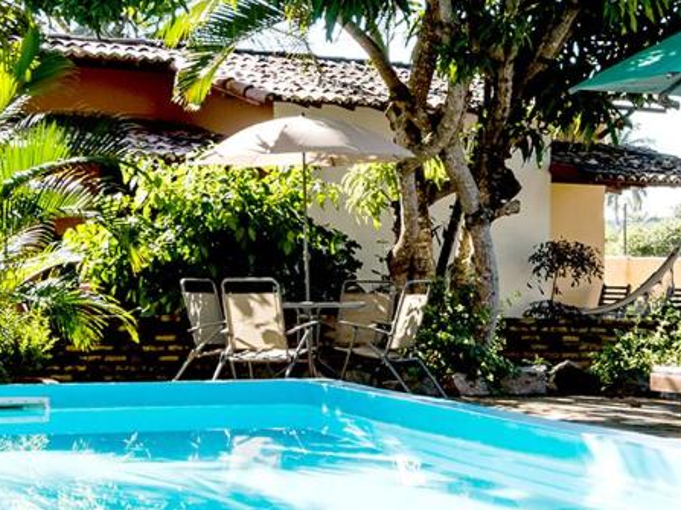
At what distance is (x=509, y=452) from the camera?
940 centimetres

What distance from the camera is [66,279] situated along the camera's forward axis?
44.3 ft

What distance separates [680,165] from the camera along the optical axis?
22734 millimetres

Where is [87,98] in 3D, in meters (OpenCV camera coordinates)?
(-3.06, -1.92, 20.68)

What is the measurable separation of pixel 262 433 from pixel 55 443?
139cm

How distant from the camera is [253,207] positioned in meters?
14.1

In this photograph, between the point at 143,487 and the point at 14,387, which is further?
the point at 14,387

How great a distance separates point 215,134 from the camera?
19.4 m

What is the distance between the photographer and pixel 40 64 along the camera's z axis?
13762 mm

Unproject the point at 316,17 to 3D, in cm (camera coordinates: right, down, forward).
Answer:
(-18, -174, 1229)

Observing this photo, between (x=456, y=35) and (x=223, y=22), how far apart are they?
2.61 m

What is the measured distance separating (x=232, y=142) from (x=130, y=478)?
405 centimetres

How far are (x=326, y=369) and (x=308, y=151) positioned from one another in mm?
2311

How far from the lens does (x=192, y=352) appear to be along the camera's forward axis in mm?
12806

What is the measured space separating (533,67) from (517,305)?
8.28 metres

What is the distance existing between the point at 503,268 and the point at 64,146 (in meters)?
10.2

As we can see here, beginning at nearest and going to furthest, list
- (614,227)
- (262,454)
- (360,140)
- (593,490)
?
1. (593,490)
2. (262,454)
3. (360,140)
4. (614,227)

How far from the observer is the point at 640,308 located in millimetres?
18598

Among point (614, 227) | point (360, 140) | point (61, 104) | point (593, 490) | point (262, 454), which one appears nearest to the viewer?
point (593, 490)

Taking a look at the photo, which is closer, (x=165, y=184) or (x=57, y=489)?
(x=57, y=489)

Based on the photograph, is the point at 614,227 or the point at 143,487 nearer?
the point at 143,487

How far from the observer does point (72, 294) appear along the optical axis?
12100 millimetres

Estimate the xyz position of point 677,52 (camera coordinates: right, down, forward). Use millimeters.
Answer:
(1917, -1157, 9382)
